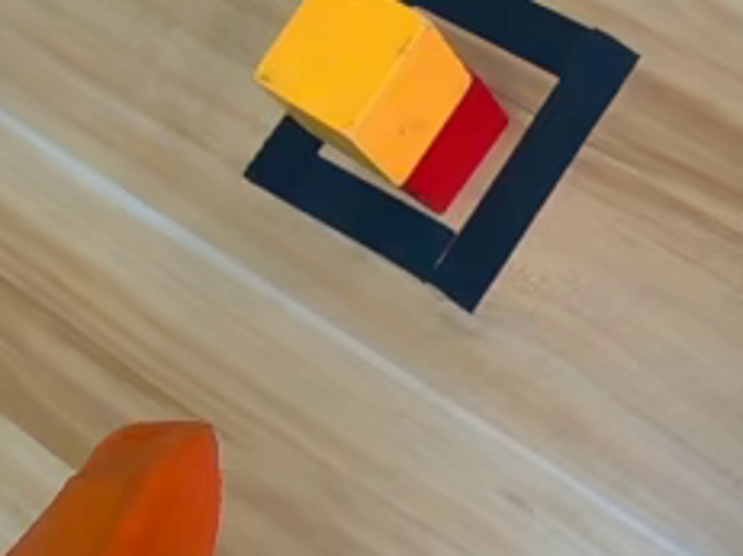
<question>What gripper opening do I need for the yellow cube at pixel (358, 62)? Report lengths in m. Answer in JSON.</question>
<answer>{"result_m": 0.052}</answer>
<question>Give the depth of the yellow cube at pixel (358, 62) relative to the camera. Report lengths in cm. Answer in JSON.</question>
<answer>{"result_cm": 35.1}</answer>
